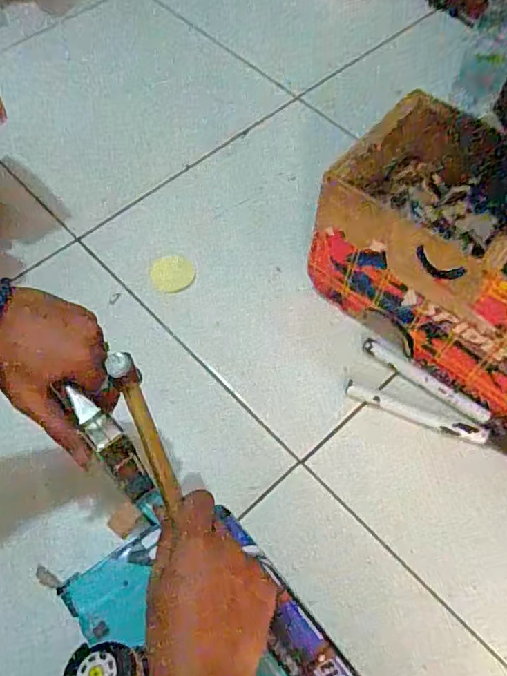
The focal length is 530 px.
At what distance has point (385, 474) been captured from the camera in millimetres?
534

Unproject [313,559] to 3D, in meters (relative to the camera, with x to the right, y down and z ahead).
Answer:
(0.057, 0.212, 0.496)

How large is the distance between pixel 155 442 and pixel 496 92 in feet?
2.345

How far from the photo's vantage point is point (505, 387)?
1.723 feet

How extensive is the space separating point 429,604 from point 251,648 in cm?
23.3

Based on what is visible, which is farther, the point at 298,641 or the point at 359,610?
the point at 359,610

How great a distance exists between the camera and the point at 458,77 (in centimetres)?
81.3

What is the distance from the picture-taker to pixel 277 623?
1.213 ft

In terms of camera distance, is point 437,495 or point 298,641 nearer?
point 298,641

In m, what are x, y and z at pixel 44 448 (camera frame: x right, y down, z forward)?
(-0.216, 0.115, 0.542)

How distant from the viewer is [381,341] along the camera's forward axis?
1.957 ft

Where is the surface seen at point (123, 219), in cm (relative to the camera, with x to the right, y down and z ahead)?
(-16.7, -15.0, 68.8)

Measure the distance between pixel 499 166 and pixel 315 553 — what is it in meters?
0.427

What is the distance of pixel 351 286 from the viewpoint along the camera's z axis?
58.4 centimetres

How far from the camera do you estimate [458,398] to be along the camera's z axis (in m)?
0.561

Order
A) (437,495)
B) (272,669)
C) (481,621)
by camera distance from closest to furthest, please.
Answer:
(272,669) < (481,621) < (437,495)

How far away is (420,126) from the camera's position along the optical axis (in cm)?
54.9

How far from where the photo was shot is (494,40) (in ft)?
2.477

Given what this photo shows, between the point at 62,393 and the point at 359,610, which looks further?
the point at 359,610

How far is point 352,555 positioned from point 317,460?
9.7 centimetres

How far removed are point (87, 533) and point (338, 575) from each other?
24.1 centimetres

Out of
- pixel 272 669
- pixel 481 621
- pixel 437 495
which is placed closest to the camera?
pixel 272 669

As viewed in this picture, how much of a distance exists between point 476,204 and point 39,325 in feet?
1.462
